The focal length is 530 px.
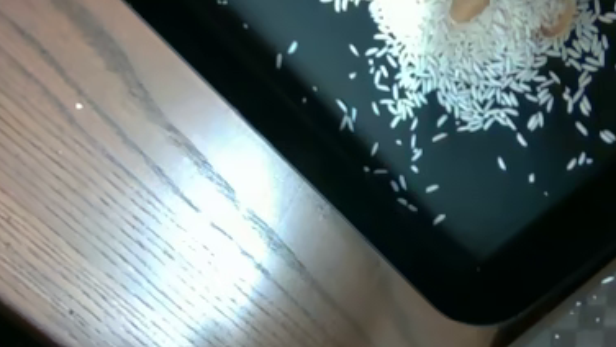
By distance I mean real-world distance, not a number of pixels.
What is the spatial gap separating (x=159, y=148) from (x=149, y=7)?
2.43 inches

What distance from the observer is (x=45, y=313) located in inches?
11.29

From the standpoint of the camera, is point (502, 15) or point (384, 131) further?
point (384, 131)

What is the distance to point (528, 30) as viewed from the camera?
0.213m

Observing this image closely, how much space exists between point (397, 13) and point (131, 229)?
0.161 m

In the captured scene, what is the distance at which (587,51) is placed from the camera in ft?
0.699

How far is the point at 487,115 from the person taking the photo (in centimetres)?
22.5

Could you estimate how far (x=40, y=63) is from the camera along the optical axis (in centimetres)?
24.8

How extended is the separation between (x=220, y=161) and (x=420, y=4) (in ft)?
0.367

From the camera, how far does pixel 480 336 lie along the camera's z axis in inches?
10.14

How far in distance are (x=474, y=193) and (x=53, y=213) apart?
0.203 meters

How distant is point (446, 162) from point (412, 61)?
0.154 feet

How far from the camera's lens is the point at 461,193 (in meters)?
0.237

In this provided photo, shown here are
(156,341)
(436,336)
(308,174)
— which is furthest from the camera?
(156,341)

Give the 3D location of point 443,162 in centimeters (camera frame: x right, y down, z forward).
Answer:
(6.0, -0.5, 23.4)

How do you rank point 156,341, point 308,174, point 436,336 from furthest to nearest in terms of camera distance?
point 156,341
point 436,336
point 308,174

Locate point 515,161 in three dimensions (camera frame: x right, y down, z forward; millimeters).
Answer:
(91, -5, 229)

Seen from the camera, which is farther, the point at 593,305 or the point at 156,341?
the point at 156,341

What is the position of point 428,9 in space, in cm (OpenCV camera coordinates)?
(4.9, -6.7, 21.6)

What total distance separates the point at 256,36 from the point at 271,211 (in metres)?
0.080

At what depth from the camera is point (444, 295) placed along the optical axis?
0.740ft

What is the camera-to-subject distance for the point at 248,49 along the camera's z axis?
9.13 inches

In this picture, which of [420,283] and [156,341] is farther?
[156,341]
